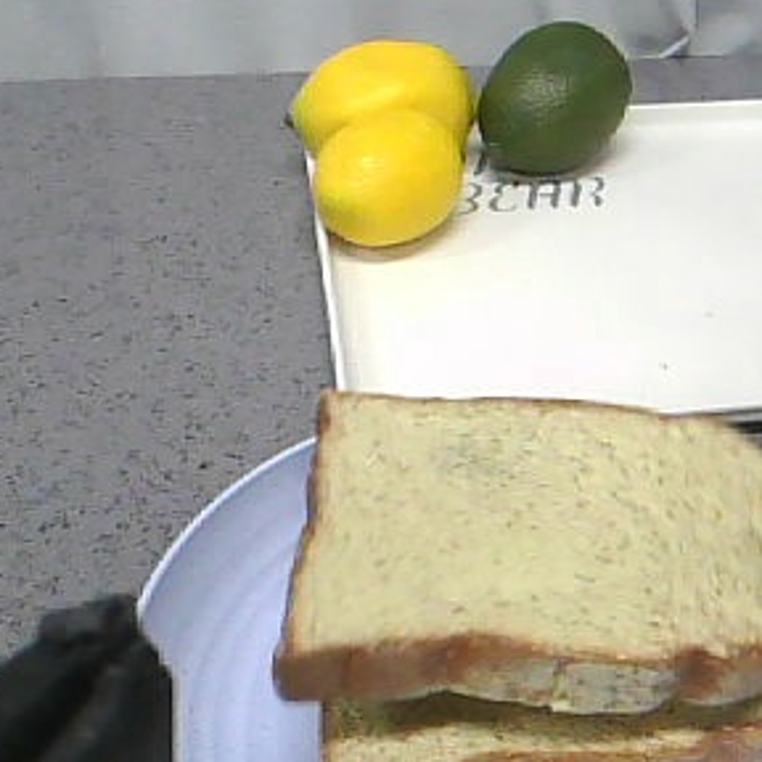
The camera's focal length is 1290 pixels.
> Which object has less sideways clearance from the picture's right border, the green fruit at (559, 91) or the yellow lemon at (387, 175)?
the green fruit
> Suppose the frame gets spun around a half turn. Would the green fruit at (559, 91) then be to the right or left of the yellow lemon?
left
